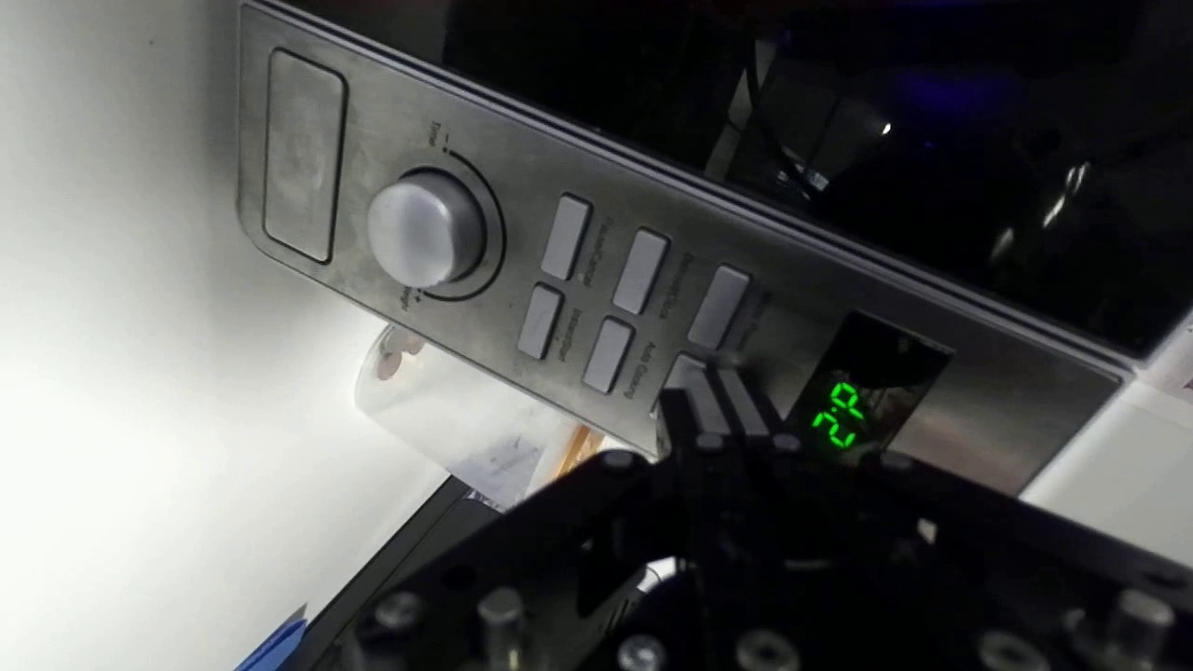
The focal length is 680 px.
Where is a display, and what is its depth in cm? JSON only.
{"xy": [870, 378], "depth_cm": 16.8}
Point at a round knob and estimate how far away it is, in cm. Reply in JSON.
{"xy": [419, 233], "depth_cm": 19.1}
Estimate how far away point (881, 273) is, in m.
0.157
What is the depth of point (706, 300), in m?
0.175
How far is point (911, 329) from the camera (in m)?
0.159
